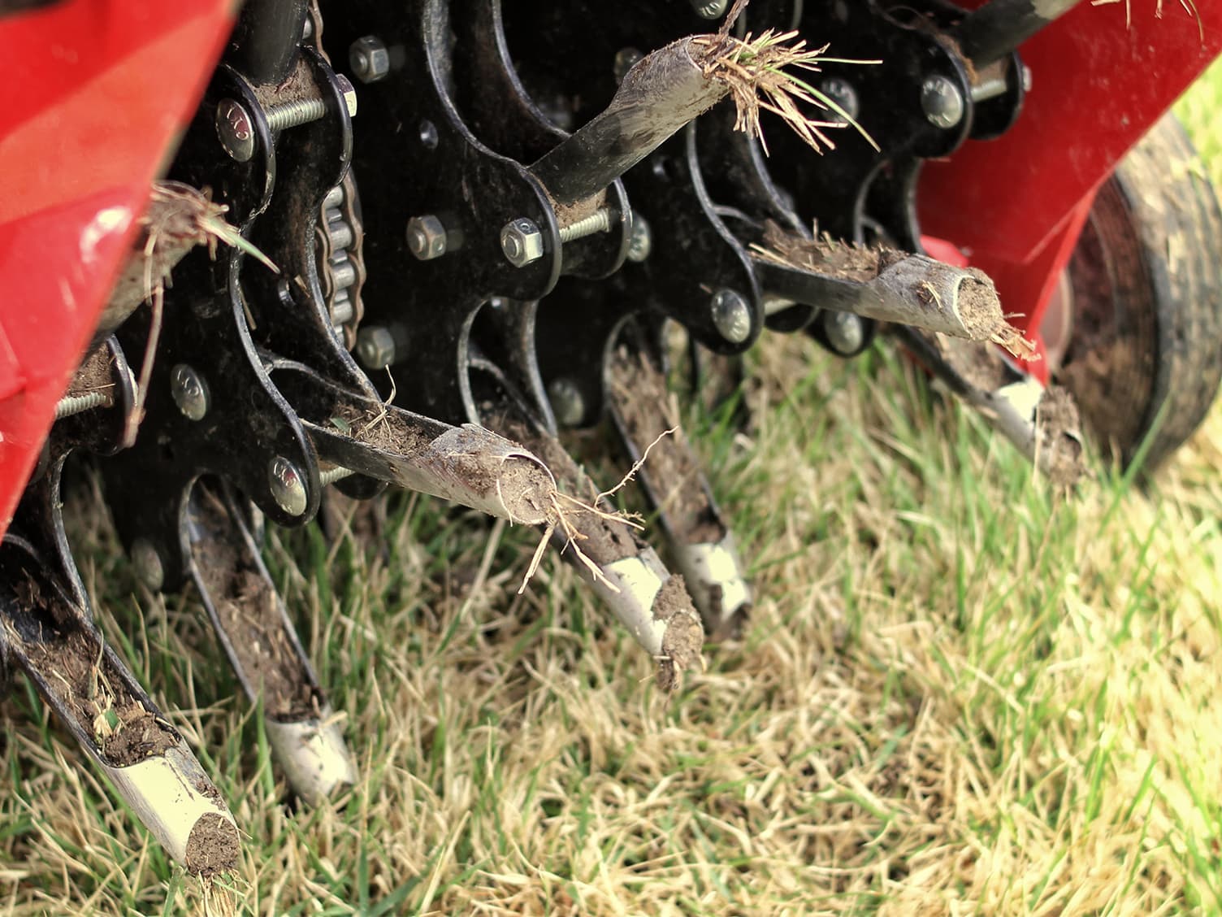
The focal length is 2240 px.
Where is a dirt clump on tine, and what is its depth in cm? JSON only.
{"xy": [256, 630], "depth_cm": 77.8}
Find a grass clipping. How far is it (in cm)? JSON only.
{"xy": [157, 262], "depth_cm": 55.6}
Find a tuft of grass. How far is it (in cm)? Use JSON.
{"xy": [775, 84], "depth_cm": 58.4}
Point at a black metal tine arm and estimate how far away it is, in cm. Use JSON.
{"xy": [608, 547], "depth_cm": 71.9}
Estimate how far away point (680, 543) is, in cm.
85.8
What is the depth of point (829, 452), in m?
0.987
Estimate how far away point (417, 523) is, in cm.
89.2
